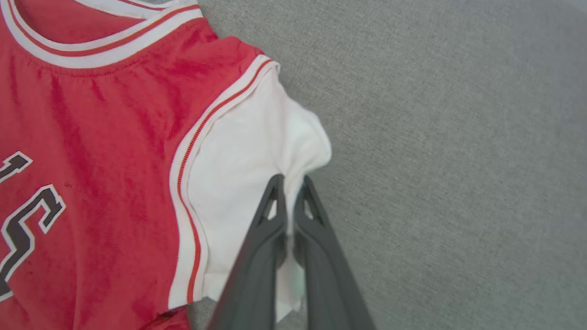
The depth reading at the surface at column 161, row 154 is 6.9 in.
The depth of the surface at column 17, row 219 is 6.2 in.
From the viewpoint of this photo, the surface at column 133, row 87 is 7.2 in away.
